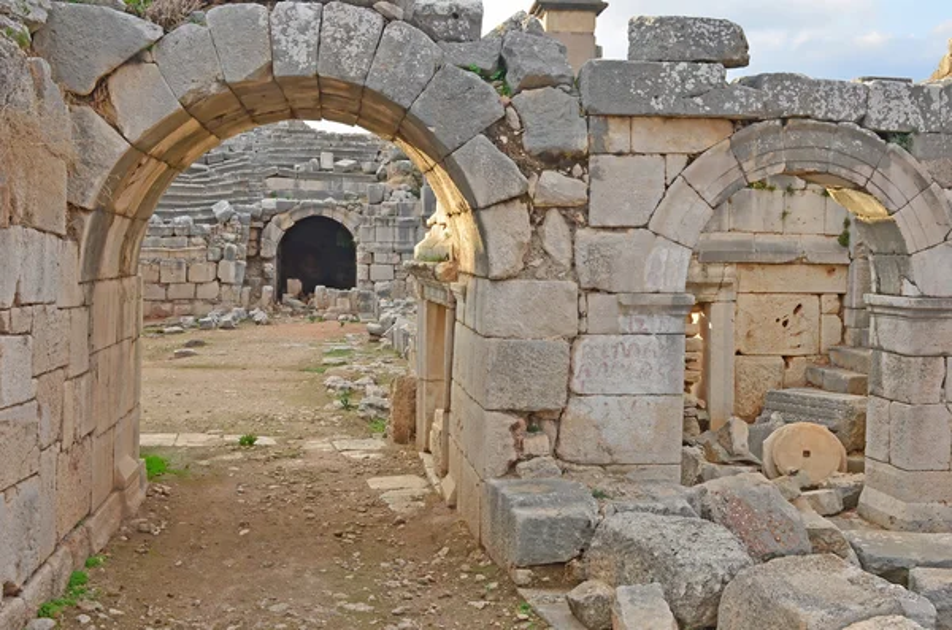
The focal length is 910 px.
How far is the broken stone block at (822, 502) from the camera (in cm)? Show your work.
Edges: (801, 496), (841, 496)
Actual size ≈ 31.2 cm
Size in pixels = 841 − 801 = 40 px
Distance from the camera = focal length × actual size / size in pixels = 910 × 31.2 / 40 = 709.8 cm
